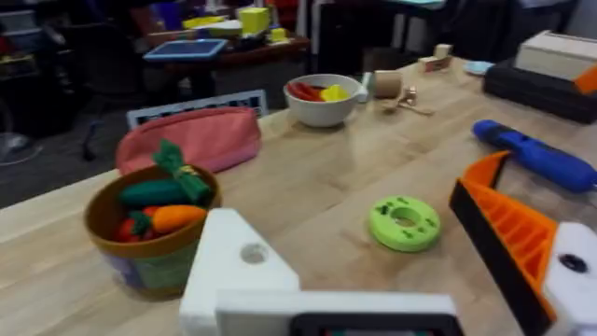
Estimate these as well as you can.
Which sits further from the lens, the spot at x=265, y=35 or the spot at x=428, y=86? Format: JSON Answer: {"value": "spot at x=265, y=35"}
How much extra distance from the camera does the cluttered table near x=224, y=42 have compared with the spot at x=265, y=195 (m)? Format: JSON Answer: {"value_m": 0.99}
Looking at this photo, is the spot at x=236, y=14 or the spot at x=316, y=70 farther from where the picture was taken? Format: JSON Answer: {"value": "spot at x=316, y=70"}
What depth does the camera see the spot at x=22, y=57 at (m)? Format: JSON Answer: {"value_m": 2.45}
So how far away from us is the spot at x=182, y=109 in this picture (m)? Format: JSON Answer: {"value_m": 1.44}
